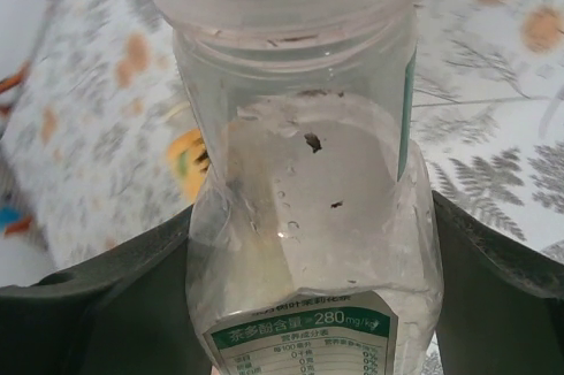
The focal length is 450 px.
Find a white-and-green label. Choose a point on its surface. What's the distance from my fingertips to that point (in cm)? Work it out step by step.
Where the fingertips would meet: at (326, 196), depth ≈ 14.9 cm
White-and-green label: at (310, 356), depth ≈ 10.2 cm
Forward = object depth − fingertip depth = 10.2 − 14.9 = -4.7 cm
Right of the fingertips ≈ -0.3 cm
Down from the fingertips ≈ 3.0 cm
Straight-line distance = √(forward² + right² + down²) = √((-4.7)² + (-0.3)² + 3.0²) = 5.6 cm
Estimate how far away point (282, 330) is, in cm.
9.7
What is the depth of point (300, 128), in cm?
9.1
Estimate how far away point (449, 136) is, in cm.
27.1
